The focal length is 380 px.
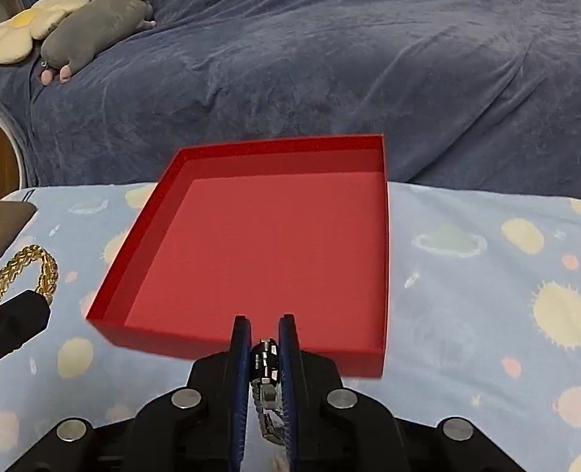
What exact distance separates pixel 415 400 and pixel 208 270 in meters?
0.22

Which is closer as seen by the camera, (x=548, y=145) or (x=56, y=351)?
(x=56, y=351)

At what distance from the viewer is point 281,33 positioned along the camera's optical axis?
0.80 meters

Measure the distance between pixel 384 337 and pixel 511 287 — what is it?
145 millimetres

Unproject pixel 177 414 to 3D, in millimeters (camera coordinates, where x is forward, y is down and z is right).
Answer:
(67, 36, -22)

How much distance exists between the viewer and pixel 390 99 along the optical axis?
71.8 centimetres

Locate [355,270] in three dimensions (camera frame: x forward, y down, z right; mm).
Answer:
(330, 30, 58)

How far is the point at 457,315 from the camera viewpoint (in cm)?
27.9

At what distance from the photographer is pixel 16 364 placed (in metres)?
0.31

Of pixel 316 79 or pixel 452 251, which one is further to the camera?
pixel 316 79

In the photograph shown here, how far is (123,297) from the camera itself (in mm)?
331

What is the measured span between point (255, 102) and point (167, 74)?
24.5cm

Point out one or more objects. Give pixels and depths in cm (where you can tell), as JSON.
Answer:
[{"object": "silver metal watch band", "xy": [266, 374]}, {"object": "red box", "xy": [263, 252], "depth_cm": 36.4}]

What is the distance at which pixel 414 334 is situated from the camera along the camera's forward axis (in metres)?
0.28

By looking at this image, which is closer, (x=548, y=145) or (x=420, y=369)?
(x=420, y=369)

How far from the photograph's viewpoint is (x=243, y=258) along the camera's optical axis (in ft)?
1.19

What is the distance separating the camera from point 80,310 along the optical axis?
0.35m

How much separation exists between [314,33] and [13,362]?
0.82 meters
